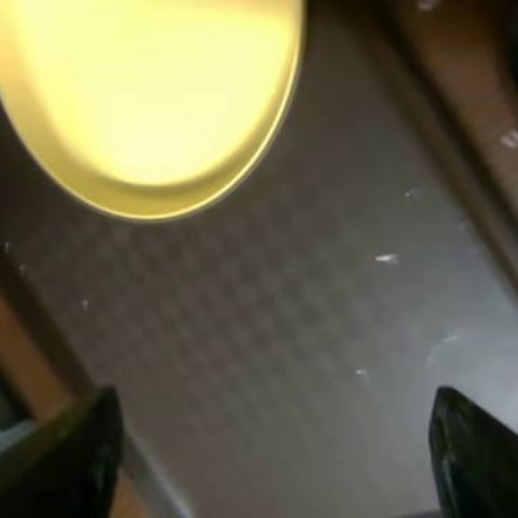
Moving straight along its axis, the tool tip reaches the level of the yellow plate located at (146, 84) after 0.19m.
In this image, the yellow plate sits on the gripper's left.
